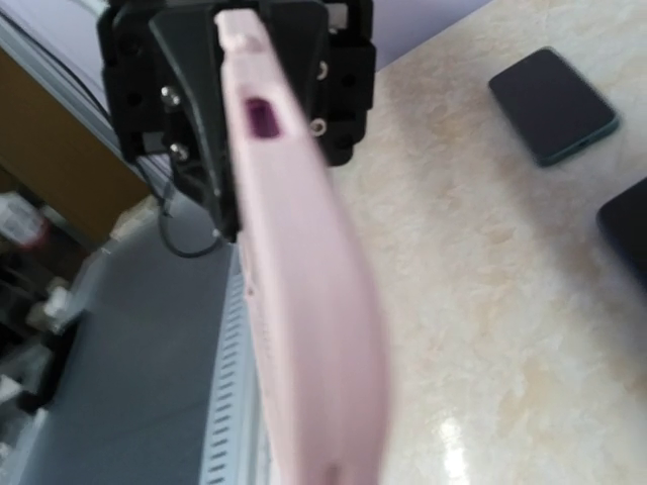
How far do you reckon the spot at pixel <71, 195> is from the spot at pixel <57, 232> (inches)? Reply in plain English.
A string stretched from the spot at pixel <71, 195> to the spot at pixel <57, 232> would measure 30.5 in.
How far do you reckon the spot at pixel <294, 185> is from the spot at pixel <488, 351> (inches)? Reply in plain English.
A string stretched from the spot at pixel <294, 185> to the spot at pixel <488, 351> would measure 10.8 in.
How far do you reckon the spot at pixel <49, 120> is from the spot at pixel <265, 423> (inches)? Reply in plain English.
A string stretched from the spot at pixel <49, 120> to the spot at pixel <265, 423> would measure 57.0 in.
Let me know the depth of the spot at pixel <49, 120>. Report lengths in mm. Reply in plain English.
The estimated depth of the spot at pixel <49, 120> from the camera is 1469 mm.
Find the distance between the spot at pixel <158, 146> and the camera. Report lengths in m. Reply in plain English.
The spot at pixel <158, 146> has a depth from the camera of 0.199 m.
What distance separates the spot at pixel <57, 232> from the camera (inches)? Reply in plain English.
The spot at pixel <57, 232> has a depth from the camera of 35.2 in.
